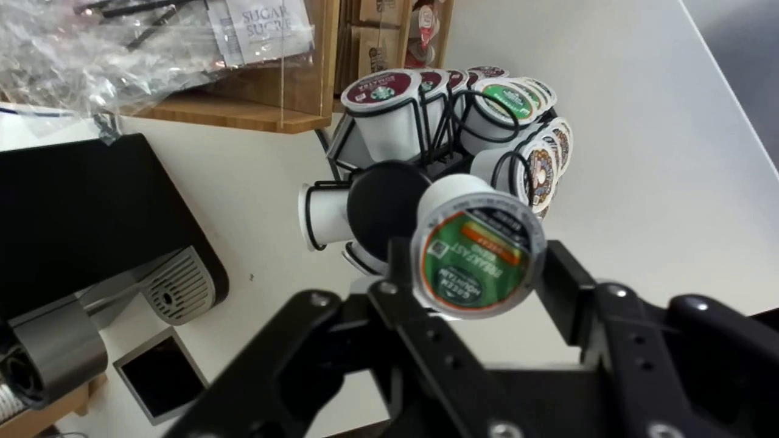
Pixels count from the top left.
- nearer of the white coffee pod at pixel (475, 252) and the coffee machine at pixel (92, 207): white coffee pod
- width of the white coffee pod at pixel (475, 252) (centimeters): 4.8
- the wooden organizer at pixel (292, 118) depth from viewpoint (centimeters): 33.5
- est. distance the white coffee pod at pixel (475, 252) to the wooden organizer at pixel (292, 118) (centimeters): 22.2
